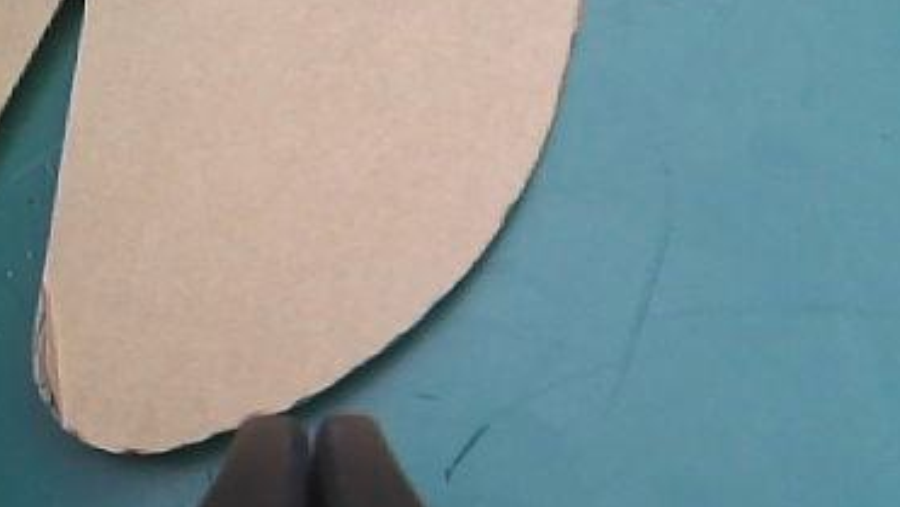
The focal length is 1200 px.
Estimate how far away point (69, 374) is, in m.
0.211
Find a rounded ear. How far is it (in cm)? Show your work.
Pixel: (321, 146)
Endpoints: (87, 17), (562, 86)
Size in the image = √((562 − 87)² + (86 − 17)²) = 480 px
True size ≈ 9.2 cm
Depth = focal length × true size ÷ size in the image = 1200 × 9.2 ÷ 480 = 23.0 cm
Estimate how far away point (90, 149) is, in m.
0.225
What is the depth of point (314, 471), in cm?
10.4
